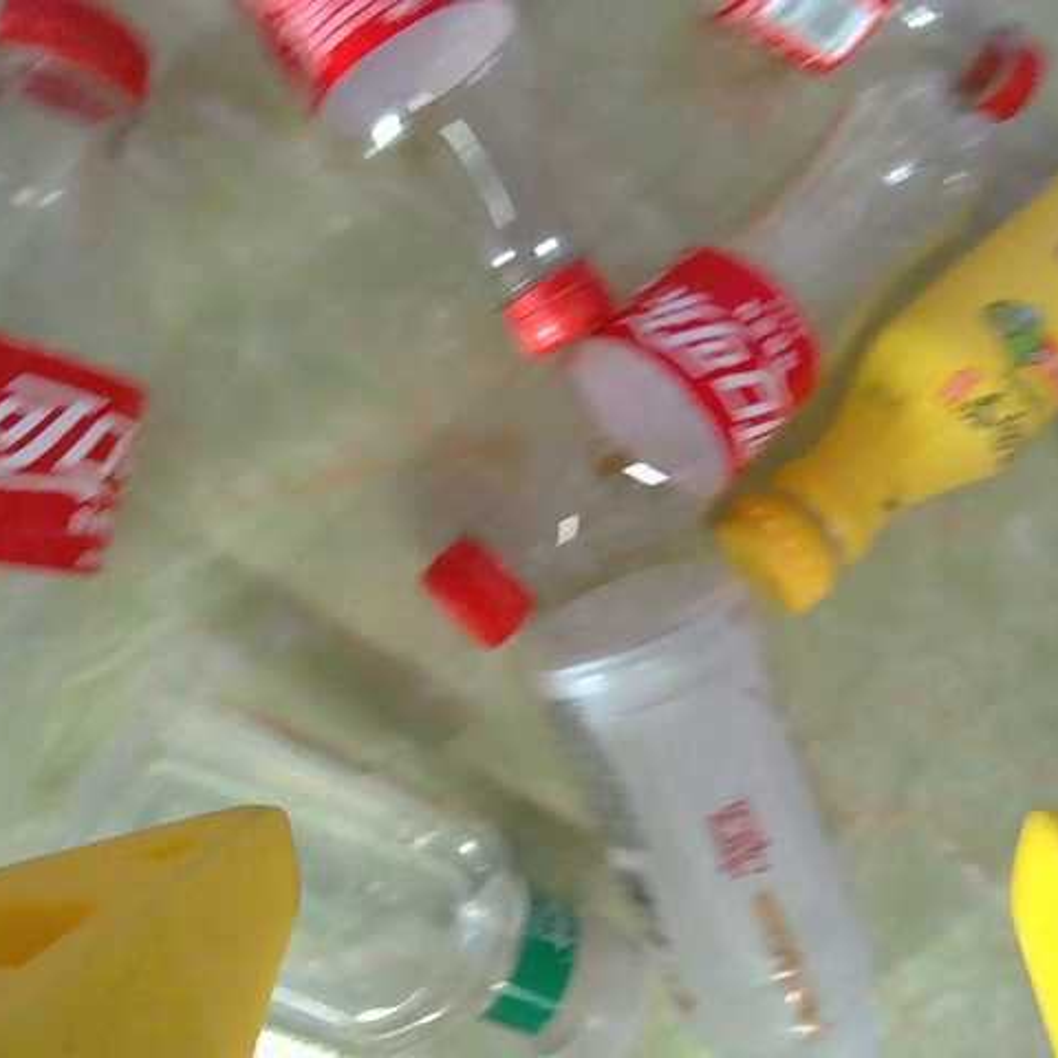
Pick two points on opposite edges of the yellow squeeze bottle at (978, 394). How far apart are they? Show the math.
Actual size ≈ 6.1 cm
Edges: (905, 313), (1024, 445)
Apparent size = √((1024 − 905)² + (445 − 313)²) = 178 px
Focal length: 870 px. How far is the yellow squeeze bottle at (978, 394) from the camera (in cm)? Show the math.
Depth = focal length × actual size ÷ apparent size = 870 × 6.1 ÷ 178 = 29.8 cm
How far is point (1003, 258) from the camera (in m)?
0.30
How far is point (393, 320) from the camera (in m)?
0.26
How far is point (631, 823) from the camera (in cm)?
24.5
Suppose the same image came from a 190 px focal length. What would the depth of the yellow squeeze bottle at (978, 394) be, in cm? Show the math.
Depth = focal length × actual size ÷ apparent size = 190 × 6.1 ÷ 178 = 6.5 cm
